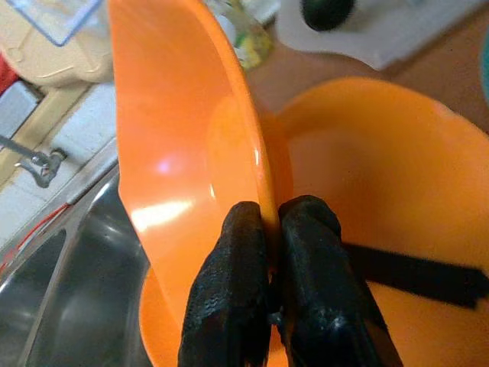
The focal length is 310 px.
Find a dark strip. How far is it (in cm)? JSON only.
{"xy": [416, 274], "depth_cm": 13.4}
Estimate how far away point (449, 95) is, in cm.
18.0
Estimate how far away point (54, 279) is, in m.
0.483
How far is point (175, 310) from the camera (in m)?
0.210
